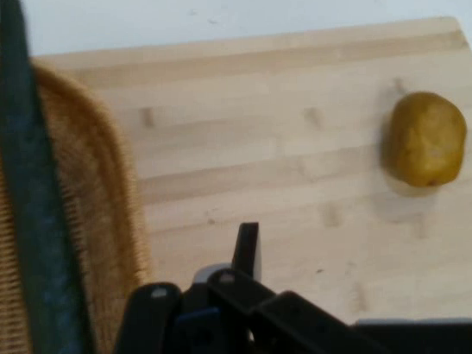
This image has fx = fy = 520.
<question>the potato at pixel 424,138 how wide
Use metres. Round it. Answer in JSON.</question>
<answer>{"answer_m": 0.08}</answer>
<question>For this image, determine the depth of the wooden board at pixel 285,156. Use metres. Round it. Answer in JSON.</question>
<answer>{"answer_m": 0.48}</answer>
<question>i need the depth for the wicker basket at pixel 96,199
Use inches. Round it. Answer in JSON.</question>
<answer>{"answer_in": 16}</answer>
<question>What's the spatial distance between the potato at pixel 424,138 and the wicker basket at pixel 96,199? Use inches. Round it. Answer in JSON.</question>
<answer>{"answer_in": 11}</answer>
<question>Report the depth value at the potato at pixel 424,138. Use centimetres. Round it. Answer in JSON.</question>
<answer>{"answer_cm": 44}</answer>
